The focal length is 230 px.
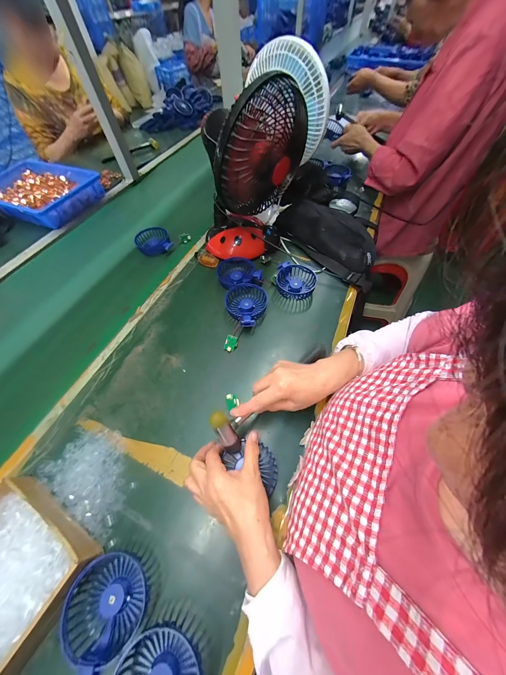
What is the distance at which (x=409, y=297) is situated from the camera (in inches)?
41.44

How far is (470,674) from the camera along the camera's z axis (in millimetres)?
124

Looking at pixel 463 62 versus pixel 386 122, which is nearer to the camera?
pixel 463 62

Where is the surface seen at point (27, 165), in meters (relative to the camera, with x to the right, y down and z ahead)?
(-0.769, -0.585, 0.788)

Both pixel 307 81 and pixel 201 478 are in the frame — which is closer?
pixel 201 478

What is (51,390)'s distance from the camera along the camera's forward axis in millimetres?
706

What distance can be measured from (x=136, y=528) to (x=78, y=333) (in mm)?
638

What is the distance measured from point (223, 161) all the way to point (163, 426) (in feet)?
1.46

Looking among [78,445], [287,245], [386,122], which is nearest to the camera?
[78,445]

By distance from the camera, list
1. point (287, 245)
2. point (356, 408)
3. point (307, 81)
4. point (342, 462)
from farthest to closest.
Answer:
point (287, 245), point (307, 81), point (356, 408), point (342, 462)

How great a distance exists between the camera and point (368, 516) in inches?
8.06

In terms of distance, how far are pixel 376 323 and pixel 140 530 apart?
3.903 feet

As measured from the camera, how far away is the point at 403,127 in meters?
0.61

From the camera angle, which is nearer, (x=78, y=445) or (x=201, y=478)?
(x=201, y=478)

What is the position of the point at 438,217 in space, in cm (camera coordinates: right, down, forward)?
(59.3, -38.4, 74.0)

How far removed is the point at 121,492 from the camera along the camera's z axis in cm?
34.1

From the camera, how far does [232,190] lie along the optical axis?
0.41 metres

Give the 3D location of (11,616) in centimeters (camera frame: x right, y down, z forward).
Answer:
(-25.4, 29.3, 24.3)

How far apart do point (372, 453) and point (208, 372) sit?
0.29m

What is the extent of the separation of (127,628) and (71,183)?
1.08 metres

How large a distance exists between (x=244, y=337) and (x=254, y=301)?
0.09 m

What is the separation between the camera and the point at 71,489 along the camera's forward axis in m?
0.33

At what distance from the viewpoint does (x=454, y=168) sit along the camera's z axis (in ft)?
2.02
